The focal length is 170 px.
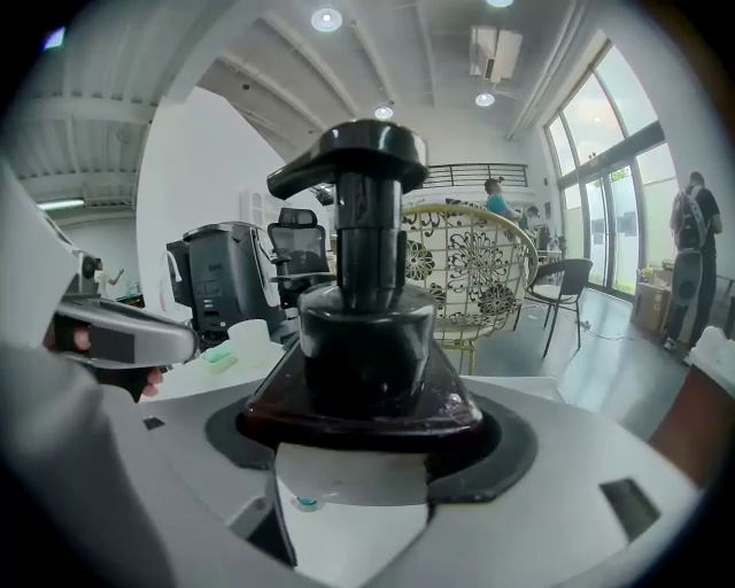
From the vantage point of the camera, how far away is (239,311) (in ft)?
3.798

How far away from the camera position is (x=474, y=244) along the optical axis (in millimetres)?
257

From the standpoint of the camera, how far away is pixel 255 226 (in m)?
1.359

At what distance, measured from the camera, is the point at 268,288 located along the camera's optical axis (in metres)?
1.485

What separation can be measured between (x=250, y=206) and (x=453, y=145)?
5.523 meters

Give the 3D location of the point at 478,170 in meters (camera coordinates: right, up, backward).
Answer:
(3.363, 3.652, -4.003)

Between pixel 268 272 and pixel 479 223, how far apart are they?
1.659m

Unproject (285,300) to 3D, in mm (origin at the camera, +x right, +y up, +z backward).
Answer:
(-553, -52, -1135)

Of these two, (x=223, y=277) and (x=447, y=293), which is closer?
(x=447, y=293)

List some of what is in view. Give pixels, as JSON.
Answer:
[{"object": "dark pump bottle", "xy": [363, 335]}]

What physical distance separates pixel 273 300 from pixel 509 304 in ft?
5.649

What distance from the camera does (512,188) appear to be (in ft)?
11.636

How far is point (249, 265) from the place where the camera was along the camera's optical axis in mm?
1276

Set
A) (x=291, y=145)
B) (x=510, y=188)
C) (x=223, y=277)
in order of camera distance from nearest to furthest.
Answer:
(x=223, y=277) → (x=510, y=188) → (x=291, y=145)

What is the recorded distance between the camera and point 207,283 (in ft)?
3.544

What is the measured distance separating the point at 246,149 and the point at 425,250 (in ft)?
11.842

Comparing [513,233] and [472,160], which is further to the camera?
[472,160]

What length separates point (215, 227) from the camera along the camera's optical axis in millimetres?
1001
